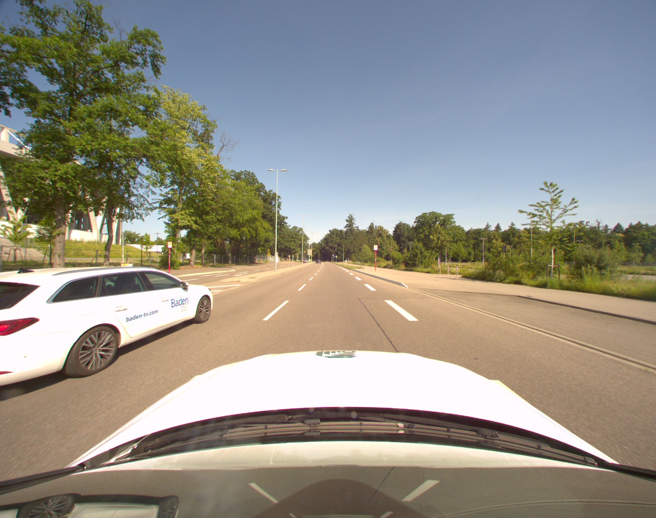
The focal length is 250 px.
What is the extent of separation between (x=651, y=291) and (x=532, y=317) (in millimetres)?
7727

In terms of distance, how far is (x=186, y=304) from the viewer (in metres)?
5.38

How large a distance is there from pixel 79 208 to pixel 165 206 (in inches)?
335

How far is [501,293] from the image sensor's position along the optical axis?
10318 millimetres

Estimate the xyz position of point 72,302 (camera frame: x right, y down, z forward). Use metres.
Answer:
(-3.36, 0.57, 3.16)

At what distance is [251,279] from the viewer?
17.6m

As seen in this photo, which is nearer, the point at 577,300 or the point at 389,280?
the point at 577,300

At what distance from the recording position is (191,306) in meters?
5.56

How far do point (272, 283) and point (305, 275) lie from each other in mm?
7438

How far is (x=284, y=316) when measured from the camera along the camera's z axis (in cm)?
671

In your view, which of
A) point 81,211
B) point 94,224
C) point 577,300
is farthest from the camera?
point 94,224

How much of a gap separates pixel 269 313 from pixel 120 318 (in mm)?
3607

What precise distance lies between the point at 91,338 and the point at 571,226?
2035 cm

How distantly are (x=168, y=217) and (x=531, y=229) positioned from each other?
3994cm

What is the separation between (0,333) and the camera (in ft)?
8.01

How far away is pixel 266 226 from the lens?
52.9 meters

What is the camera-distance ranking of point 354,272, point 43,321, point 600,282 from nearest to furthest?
point 43,321 → point 600,282 → point 354,272

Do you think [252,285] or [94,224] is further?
[94,224]

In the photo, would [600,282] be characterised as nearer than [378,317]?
No

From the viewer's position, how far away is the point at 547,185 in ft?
48.4

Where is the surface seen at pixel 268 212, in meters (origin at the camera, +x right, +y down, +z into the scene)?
(-14.90, -10.36, 56.69)

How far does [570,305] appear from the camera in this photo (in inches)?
304

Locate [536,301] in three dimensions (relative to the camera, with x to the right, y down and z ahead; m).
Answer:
(7.24, 1.54, 8.73)
